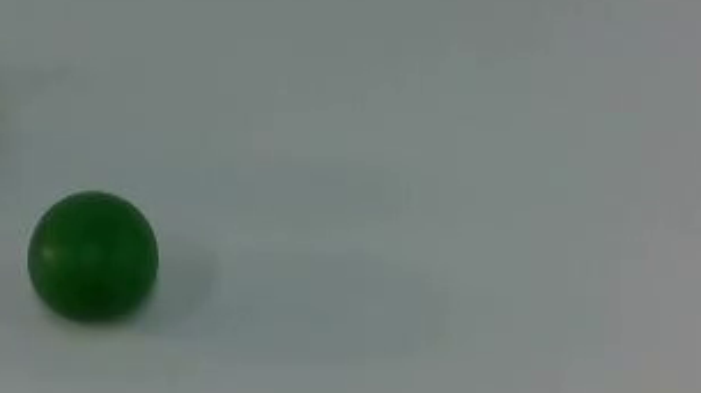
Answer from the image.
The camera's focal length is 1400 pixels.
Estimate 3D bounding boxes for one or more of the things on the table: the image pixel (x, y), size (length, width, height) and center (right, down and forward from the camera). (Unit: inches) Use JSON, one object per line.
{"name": "green ball", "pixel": [93, 256], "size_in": [1.5, 1.3, 1.5], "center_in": [-3.3, 1.0, 17.9]}

